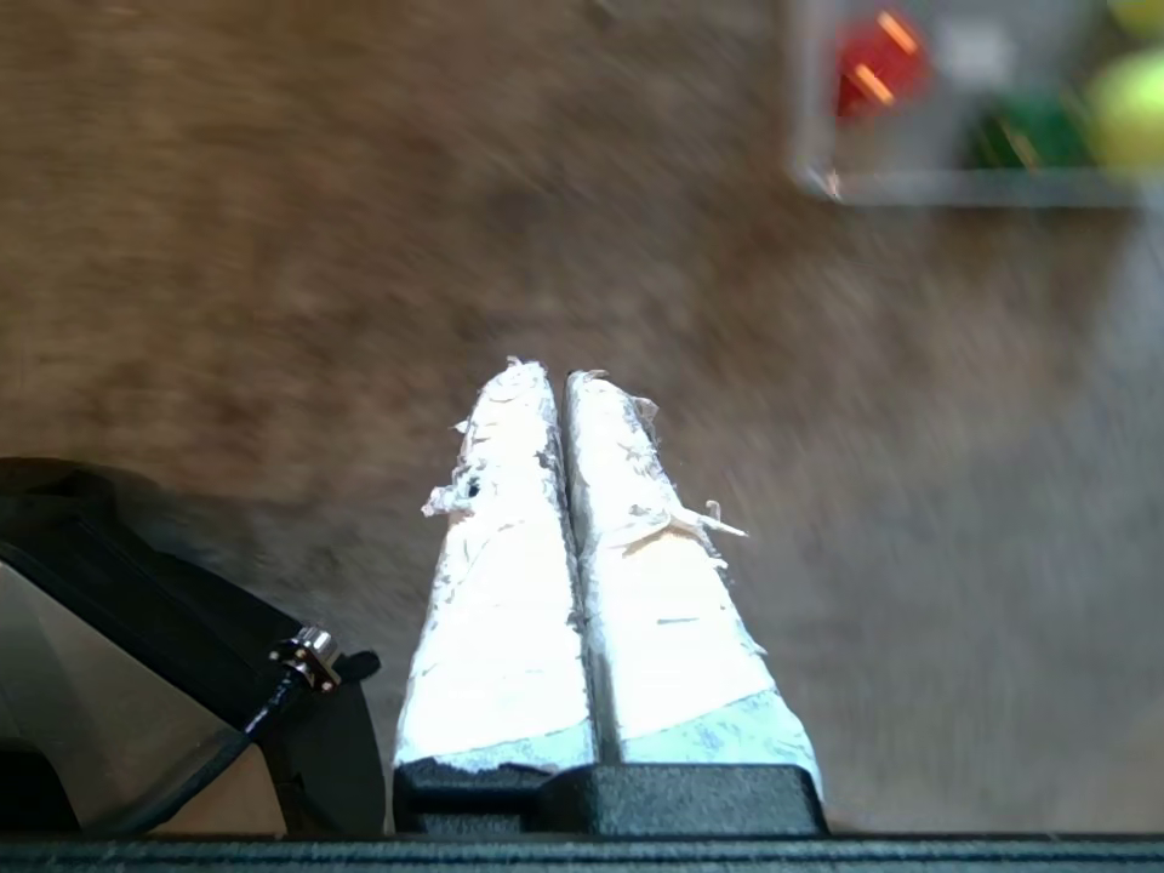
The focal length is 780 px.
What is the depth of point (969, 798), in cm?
62.8
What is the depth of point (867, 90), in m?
0.458
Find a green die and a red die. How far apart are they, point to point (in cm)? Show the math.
Green die: pixel (1023, 131), depth ≈ 46.3 cm
Red die: pixel (877, 63), depth ≈ 45.2 cm
Difference in the image plane ≈ 10.0 cm
Depth difference = 46.3 − 45.2 = 1.1 cm
Straight-line distance = √(difference in the image plane² + depth difference²) = √(10.0² + 1.1²) = 10.1 cm
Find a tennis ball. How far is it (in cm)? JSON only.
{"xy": [1153, 108], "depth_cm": 46.1}
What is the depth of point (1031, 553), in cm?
58.0
